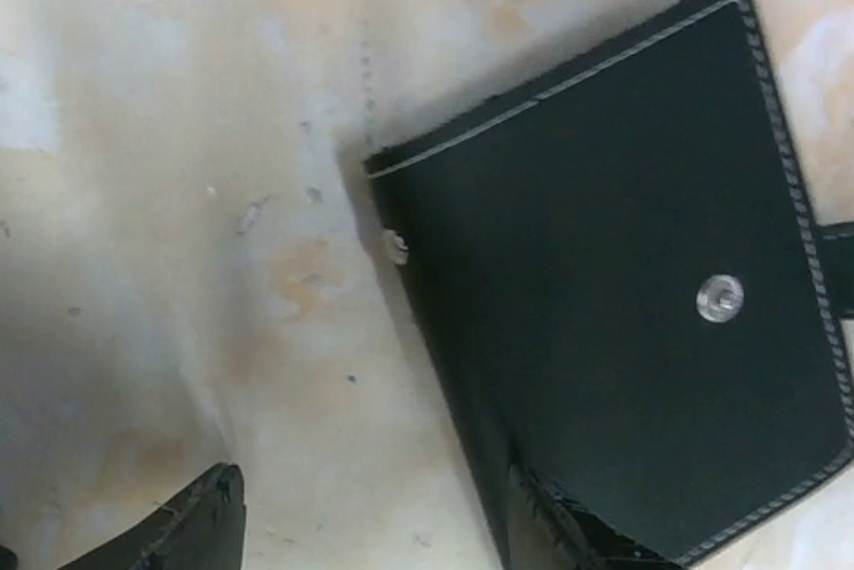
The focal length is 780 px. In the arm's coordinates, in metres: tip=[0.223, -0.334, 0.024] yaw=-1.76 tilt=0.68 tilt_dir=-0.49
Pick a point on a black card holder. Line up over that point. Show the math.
Black card holder: pixel (634, 285)
Where the gripper would land: (359, 467)
Offset right in the image ≈ 0.048 m
Offset up in the image ≈ 0.038 m
Image right, in the arm's axes = (cos(yaw), sin(yaw)) = (cos(-1.76), sin(-1.76)) = (-0.188, -0.982)
Image up, in the arm's axes = (-sin(yaw), cos(yaw)) = (0.982, -0.188)
Move = offset right * image right + offset up * image up = 0.048 * (-0.188, -0.982) + 0.038 * (0.982, -0.188) = (0.028, -0.054) m
New position = tip + move = (0.223, -0.334) + (0.028, -0.054) = (0.251, -0.388) m
Distance to move = sqrt(0.028^2 + (-0.054)^2) = 0.061 m
Lined up to begin with (within 0.02 m)? 0.061 >= 0.02, so no
